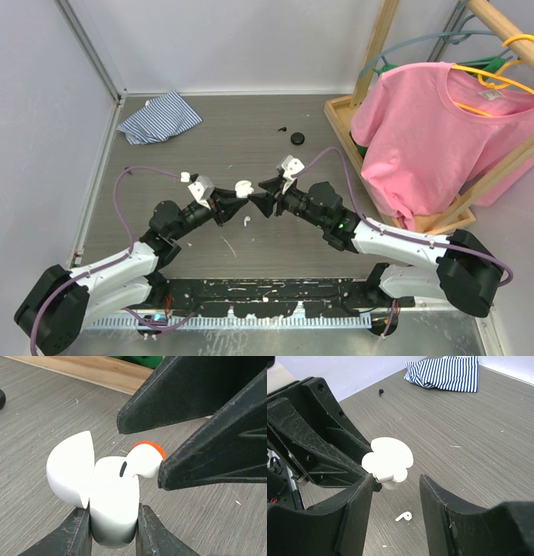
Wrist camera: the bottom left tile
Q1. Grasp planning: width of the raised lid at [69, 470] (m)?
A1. ~0.02 meters

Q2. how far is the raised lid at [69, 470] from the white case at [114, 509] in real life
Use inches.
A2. ~1 inch

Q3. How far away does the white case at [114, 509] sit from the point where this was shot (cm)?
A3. ~12 centimeters

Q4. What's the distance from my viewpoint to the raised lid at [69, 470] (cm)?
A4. ~12 centimeters

